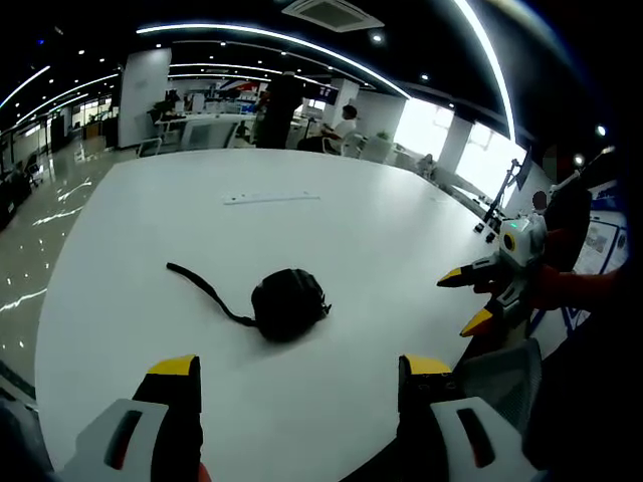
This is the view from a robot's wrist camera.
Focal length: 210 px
3D distance between the spot at 446,159 and the spot at 226,324 ... 5803 millimeters
depth at the spot at 324,91 ... 4815 millimeters
lens-to-spot at 314,285 distance ... 247 millimeters
